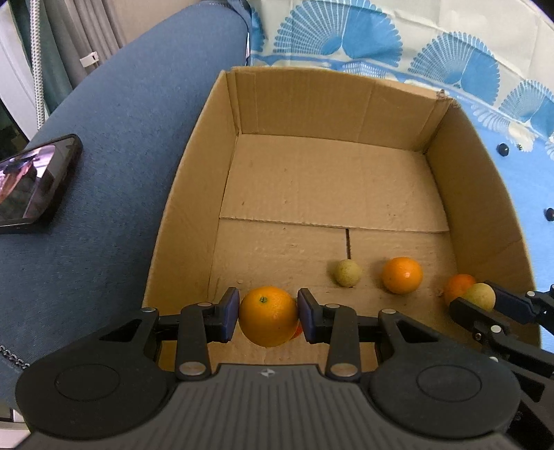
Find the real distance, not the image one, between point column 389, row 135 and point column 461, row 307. 24.3 cm
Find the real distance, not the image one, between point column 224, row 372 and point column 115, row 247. 14.3 cm
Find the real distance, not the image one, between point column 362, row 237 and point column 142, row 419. 25.5 cm
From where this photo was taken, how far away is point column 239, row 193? 28.2 cm
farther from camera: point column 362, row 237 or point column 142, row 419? Point column 362, row 237
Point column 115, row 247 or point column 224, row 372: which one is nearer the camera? Point column 224, row 372
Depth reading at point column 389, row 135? 29.7 cm
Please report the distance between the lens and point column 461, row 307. 13.5 cm
